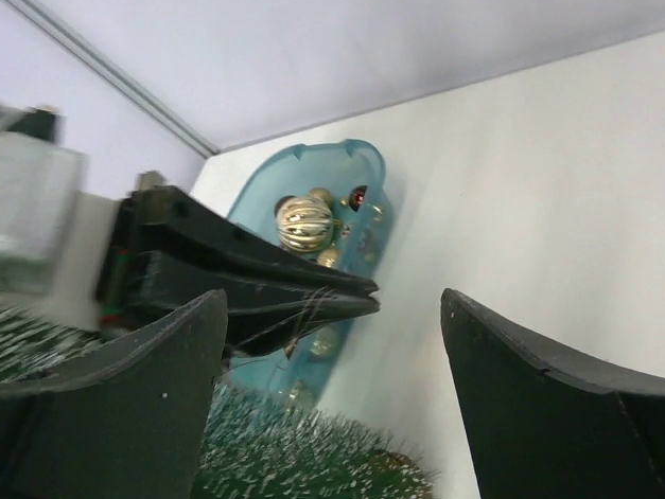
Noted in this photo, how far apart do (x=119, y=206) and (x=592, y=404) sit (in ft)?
0.617

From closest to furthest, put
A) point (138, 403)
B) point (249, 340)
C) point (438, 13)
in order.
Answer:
point (138, 403)
point (249, 340)
point (438, 13)

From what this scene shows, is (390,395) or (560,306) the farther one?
(390,395)

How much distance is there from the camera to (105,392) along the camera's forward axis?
0.071 meters

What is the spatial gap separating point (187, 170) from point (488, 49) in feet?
2.261

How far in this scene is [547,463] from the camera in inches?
2.91

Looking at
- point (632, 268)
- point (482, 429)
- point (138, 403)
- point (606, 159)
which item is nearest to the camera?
point (138, 403)

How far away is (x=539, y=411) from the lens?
0.076 meters

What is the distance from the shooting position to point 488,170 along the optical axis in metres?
0.463

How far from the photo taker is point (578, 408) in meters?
0.064

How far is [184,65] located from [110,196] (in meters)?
0.302

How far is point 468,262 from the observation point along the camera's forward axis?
423mm

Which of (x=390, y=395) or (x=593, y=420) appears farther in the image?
(x=390, y=395)

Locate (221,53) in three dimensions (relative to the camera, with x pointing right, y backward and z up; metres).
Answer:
(-0.183, -0.681, 0.323)

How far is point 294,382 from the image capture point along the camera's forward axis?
401 mm

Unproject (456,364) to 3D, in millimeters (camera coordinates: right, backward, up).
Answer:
(39, -129, -36)

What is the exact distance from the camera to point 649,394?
51 millimetres

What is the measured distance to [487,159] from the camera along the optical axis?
472 millimetres

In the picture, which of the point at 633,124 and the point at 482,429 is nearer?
the point at 482,429

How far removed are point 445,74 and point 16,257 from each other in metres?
0.573

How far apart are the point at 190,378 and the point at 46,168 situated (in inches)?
3.19

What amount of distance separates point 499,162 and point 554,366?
42.4 centimetres

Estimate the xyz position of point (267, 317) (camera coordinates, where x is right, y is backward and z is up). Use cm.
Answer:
(-3.3, -21.3, -3.5)
